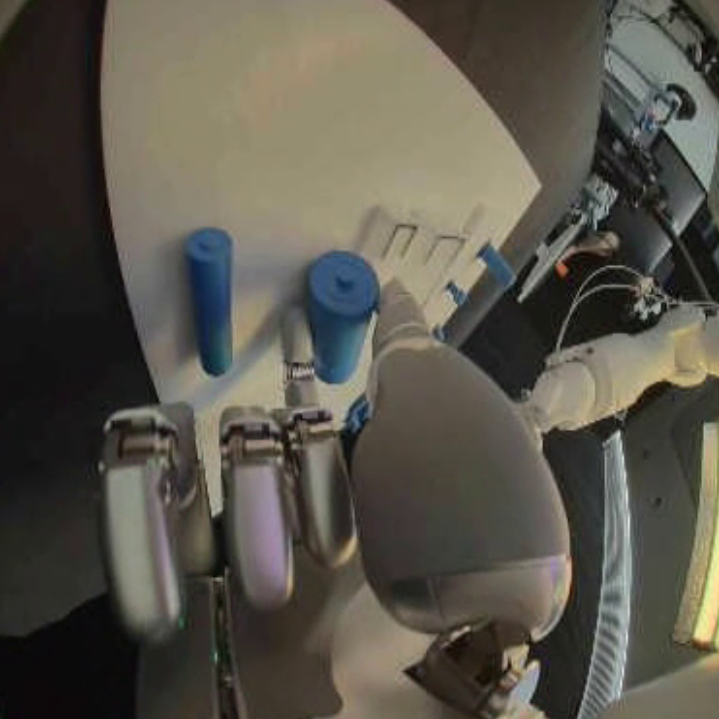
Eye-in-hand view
Tell me how far into the scene the surface at (307, 208) sits, measured from the camera.
A) 16 cm B) 10 cm
B) 10 cm
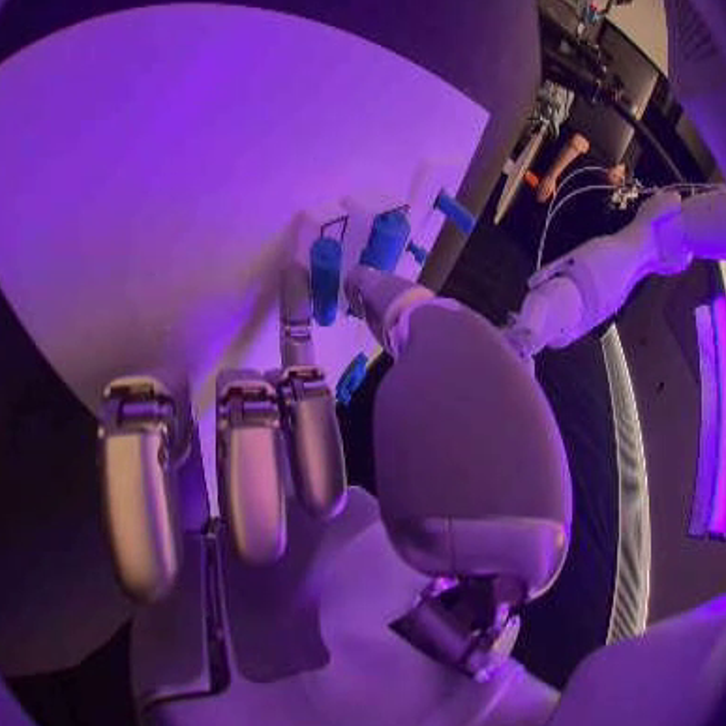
Tell me how far into the scene the surface at (363, 220) sits, measured from the camera.
A) 13 cm B) 21 cm
A) 13 cm
